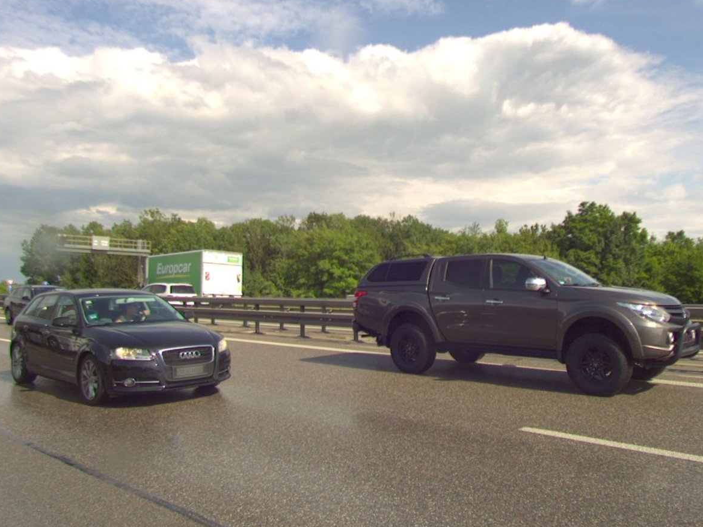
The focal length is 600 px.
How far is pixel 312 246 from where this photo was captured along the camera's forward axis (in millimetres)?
64724

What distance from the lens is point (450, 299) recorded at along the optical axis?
8911 mm

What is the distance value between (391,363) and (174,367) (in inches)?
136

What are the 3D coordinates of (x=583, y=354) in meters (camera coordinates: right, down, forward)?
(2.94, 1.13, 7.45)

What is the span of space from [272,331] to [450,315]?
37.3 feet

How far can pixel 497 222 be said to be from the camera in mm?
69781

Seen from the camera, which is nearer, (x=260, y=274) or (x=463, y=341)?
(x=463, y=341)

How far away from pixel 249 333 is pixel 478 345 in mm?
11090

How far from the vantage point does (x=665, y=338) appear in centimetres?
781

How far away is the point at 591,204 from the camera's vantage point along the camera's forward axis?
61023 mm

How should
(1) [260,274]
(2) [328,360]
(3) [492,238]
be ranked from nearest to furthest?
(2) [328,360], (1) [260,274], (3) [492,238]

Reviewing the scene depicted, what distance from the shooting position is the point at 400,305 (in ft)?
31.3

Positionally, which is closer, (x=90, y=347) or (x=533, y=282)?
(x=90, y=347)

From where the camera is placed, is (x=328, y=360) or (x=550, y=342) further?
(x=328, y=360)

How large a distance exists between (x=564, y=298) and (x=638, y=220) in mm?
58949

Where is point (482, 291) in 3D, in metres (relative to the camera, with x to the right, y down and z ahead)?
(1.91, 0.40, 8.63)

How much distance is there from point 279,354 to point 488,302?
5.56 meters

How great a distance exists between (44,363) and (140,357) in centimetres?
185

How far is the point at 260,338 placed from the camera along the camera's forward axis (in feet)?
53.3

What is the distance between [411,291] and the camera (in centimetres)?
948

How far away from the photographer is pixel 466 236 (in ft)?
216

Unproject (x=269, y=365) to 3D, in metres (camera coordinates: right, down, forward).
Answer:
(-1.44, 1.75, 10.66)

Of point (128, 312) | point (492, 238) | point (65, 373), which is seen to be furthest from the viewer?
point (492, 238)
